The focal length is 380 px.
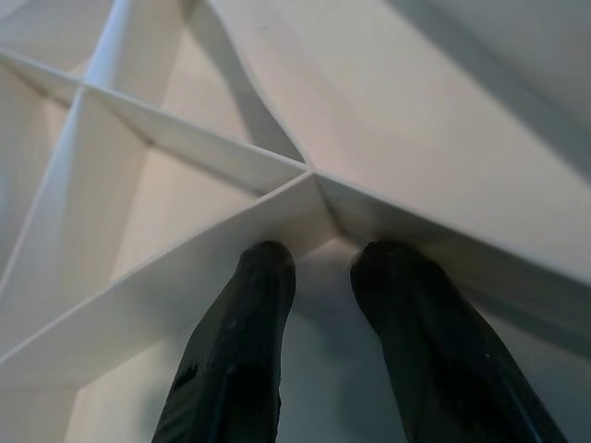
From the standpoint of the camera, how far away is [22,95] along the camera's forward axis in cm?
14.6

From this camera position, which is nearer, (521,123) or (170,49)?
(521,123)

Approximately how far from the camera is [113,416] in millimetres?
110

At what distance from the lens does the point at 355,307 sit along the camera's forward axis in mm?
95

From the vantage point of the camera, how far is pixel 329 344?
0.10 metres

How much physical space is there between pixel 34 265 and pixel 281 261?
7.5 cm

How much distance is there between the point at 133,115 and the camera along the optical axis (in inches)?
5.05

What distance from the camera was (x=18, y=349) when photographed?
3.52 inches

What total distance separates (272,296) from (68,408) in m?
0.09

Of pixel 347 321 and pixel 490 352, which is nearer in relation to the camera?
pixel 490 352

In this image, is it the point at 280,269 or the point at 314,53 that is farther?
the point at 314,53

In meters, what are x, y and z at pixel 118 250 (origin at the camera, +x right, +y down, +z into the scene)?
(-0.061, 0.011, 0.128)

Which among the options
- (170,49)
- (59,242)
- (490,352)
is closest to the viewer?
(490,352)

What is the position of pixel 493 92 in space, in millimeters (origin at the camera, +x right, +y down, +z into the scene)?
(55, -36, 105)

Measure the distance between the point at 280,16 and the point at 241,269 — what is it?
10.0cm

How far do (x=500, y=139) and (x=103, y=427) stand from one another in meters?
0.14

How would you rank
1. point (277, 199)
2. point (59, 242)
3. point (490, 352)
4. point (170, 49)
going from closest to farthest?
point (490, 352)
point (277, 199)
point (59, 242)
point (170, 49)

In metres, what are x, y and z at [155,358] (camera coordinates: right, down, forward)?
(-0.042, 0.041, 0.111)

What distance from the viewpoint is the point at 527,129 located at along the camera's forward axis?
98 mm

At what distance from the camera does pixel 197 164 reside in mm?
133

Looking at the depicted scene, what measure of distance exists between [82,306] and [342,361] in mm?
66

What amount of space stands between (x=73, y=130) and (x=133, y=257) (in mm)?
45

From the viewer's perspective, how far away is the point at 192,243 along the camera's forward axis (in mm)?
89
